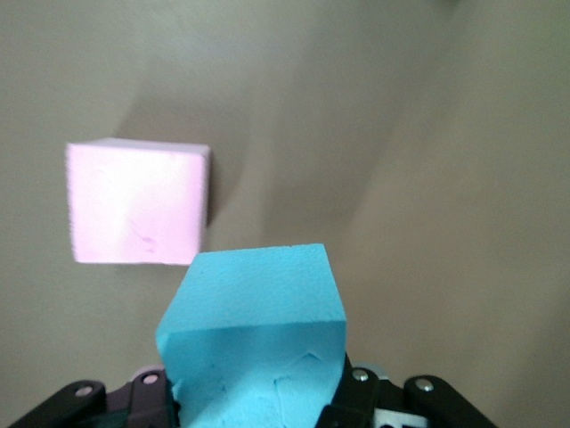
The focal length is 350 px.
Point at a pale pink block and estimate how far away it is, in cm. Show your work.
Position in the image: (137, 193)
Edge pixels: (68, 200), (205, 202)
Apparent size = √((205 − 68)² + (202 − 200)²) = 137 px
Physical size ≈ 6.5 cm
Depth = focal length × physical size / apparent size = 350 × 6.5 / 137 = 16.6 cm
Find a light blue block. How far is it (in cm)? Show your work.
Position in the image: (252, 330)
Edge pixels: (156, 336), (345, 336)
Apparent size = 345 − 156 = 189 px
Physical size ≈ 5.8 cm
Depth = focal length × physical size / apparent size = 350 × 5.8 / 189 = 10.7 cm
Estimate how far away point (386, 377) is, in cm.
29.0
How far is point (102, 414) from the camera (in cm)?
10.3
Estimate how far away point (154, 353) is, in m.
0.26
